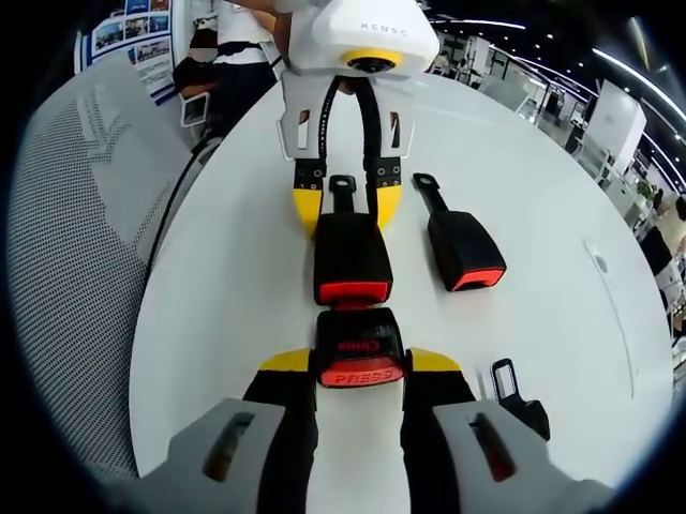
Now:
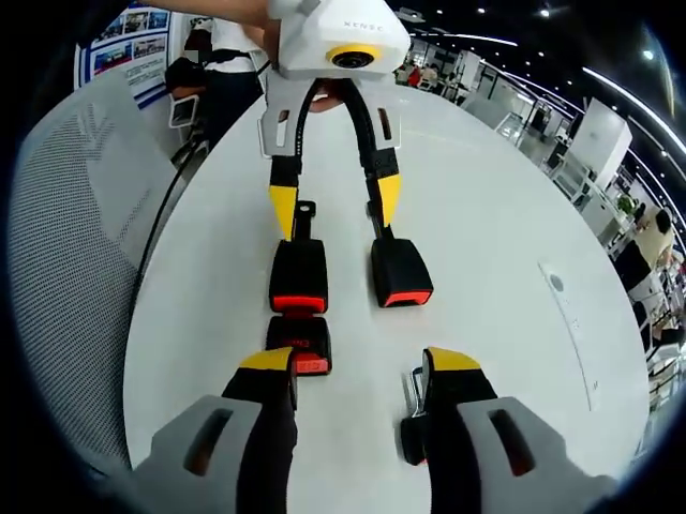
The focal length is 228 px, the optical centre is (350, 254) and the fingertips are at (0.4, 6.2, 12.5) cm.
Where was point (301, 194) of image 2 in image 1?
[335, 170]
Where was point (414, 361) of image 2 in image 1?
[494, 353]
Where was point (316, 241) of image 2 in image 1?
[366, 215]
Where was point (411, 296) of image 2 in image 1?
[482, 276]
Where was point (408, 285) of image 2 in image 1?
[479, 263]
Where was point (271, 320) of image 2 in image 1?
[321, 313]
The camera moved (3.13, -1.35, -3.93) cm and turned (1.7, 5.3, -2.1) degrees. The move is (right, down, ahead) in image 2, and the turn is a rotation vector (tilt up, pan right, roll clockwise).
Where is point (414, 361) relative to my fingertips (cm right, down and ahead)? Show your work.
Same point in image 1: (494, 353)
Lens distortion: too large to triangulate
Depth ≈ 18.3 cm
Right of the camera ≈ 5.7 cm
Down from the camera ≈ 9.7 cm
From the fingertips = (right, down, depth) − fingertips = (5.7, 9.7, 18.3) − (0.4, 6.2, 12.5) = (5.3, 3.5, 5.8) cm
Between the fingers? no
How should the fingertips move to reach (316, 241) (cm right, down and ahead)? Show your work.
Same point in image 1: (366, 215)
Lens distortion: small
With the camera's turn undone = (366, 215) rotated by (-1.7, -5.3, 2.1) degrees = (346, 222)
Shift in x = 346 − 316 = 30 px
Pixels from centre = 346 − 350 = -4 px
Depth = (focal length × move right − pixels from centre × move ahead) / shift = (228 × 3.13 − (-4) × (-3.93)) / 30 = (713.64 − 15.72) / 30 = 697.92 / 30 = 23.3 cm
Right of the camera = (x − centre x) × depth / focal length = (316 − 350) × 23.3 / 228 = -3.5 cm
Down from the camera = (y − centre y) × depth / focal length = (241 − 254) × 23.3 / 228 = -1.3 cm
From the fingertips = (right, down, depth) − fingertips = (-3.5, -1.3, 23.3) − (0.4, 6.2, 12.5) = (-3.9, -7.5, 10.8) cm
Between the fingers? no
